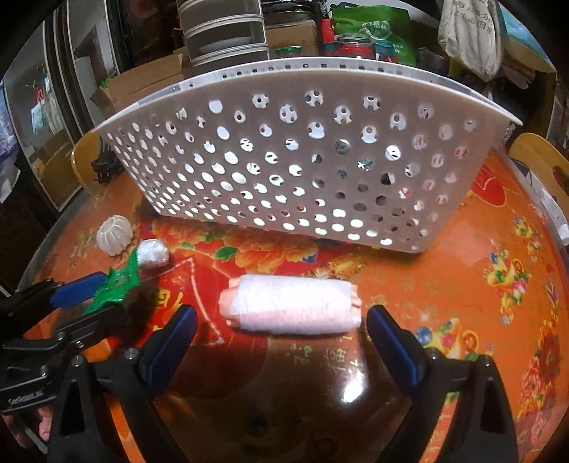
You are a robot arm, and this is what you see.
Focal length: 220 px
At what distance from the camera does the spot at pixel (300, 220) appear? Answer in a sentence.
The estimated depth of the spot at pixel (300, 220) from the camera is 144 mm.
Give me the difference in range between the spot at pixel (301, 344) and the spot at pixel (214, 108), the first being farther. Answer in a sentence.
Depth-wise, the spot at pixel (301, 344) exceeds the spot at pixel (214, 108) by 38 mm.
What is the depth value of the pink rolled cloth seen at (295, 303)? Answer in a sentence.
Along the camera's viewing axis, the pink rolled cloth seen at (295, 303) is 109 mm out.
The pink rolled cloth seen at (295, 303) and the spot at pixel (424, 329): distance? Answer in a sentence.
The spot at pixel (424, 329) lies at a distance from the pink rolled cloth seen at (295, 303) of about 89 mm.
What's the camera's distance to the packet seen at (119, 283)? Tell me briefly.
The packet seen at (119, 283) sits 117 mm from the camera.
Can you measure the packet seen at (119, 283) to the spot at pixel (159, 194)? Answer in a sentence.
The Euclidean distance from the packet seen at (119, 283) to the spot at pixel (159, 194) measures 85 mm.
From this vantage point, how far off is the spot at pixel (312, 394)? Answer in a sentence.
The camera sees the spot at pixel (312, 394) at a depth of 102 mm.
camera to the spot at pixel (159, 194) distance pls
Answer in a sentence.
The camera depth at the spot at pixel (159, 194) is 165 mm.
